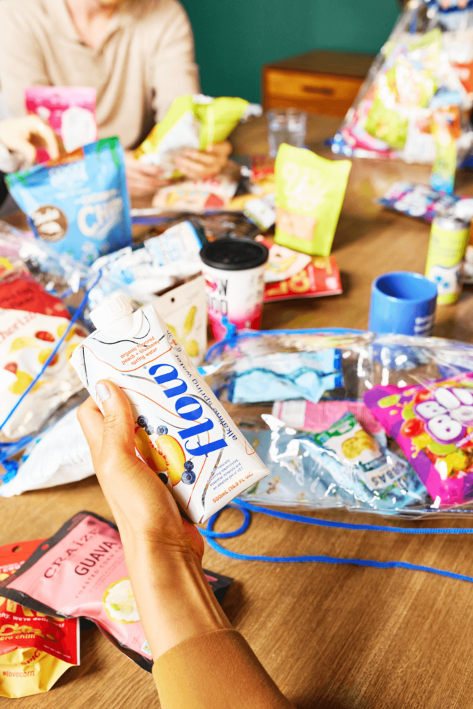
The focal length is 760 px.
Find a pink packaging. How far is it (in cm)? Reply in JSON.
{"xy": [323, 415], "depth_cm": 87.6}
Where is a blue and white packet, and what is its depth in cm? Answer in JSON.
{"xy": [345, 475], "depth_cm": 82.3}
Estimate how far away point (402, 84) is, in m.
1.557
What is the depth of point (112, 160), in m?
1.107
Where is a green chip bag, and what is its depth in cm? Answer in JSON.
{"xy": [190, 128], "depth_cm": 127.9}
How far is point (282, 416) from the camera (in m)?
0.876
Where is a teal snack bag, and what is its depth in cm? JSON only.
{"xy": [78, 200], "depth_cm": 110.7}
